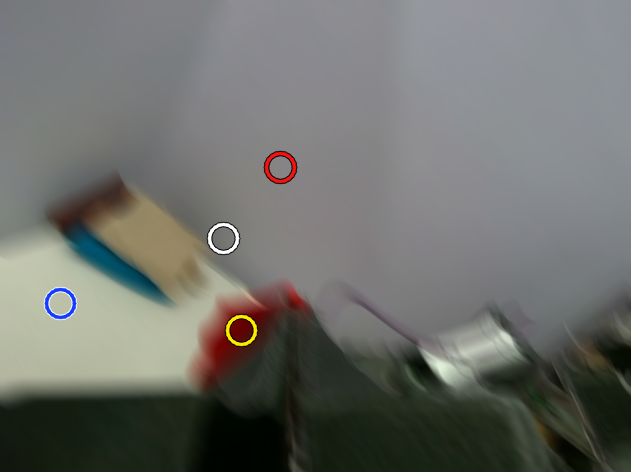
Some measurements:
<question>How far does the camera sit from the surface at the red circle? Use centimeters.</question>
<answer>Looks like 90.2cm.</answer>
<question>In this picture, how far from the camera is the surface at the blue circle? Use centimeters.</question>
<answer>Around 68.5cm.</answer>
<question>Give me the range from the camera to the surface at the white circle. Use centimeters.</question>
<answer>Depth: 102.0cm.</answer>
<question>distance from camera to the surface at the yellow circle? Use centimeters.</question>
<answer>Roughly 16.2cm from the viewpoint.</answer>
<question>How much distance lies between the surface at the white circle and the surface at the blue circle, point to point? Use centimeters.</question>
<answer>They're about 41.2cm apart.</answer>
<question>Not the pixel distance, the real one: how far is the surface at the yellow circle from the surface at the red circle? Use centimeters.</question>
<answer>77.1cm or so.</answer>
